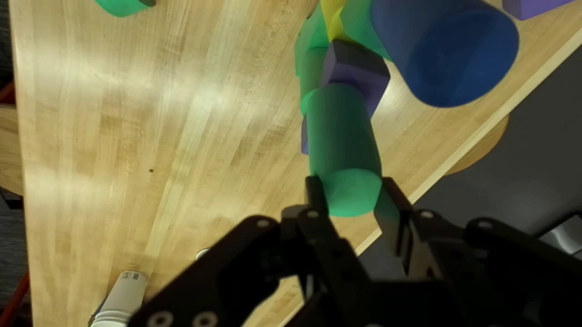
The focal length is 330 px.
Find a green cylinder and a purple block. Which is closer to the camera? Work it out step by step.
Green cylinder: at (344, 156), depth ≈ 15.6 cm
Purple block: at (354, 66), depth ≈ 20.2 cm
Comparison: 15.6 < 20.2
Closer: green cylinder
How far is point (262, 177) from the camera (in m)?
0.526
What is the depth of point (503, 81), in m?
0.422
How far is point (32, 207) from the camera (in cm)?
56.9
